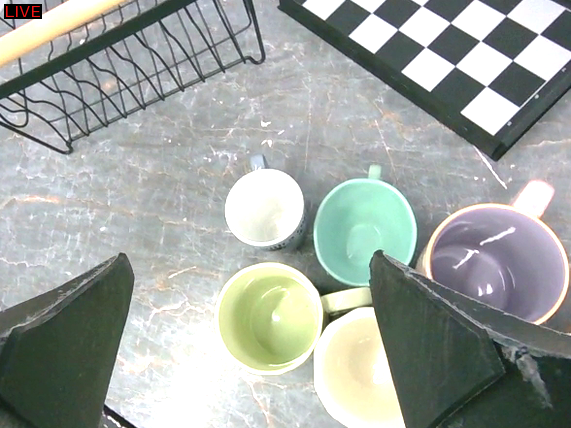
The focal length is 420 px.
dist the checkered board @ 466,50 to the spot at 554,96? About 8.8 centimetres.
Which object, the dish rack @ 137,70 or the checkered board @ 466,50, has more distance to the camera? The dish rack.
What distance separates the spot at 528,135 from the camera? About 42.4 centimetres.
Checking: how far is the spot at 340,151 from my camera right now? About 45.5 centimetres.
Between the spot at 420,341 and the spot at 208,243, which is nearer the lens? The spot at 420,341.
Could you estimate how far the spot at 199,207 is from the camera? About 46.7 centimetres.
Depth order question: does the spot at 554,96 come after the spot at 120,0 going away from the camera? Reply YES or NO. YES.
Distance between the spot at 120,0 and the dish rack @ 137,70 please About 22.8 centimetres.
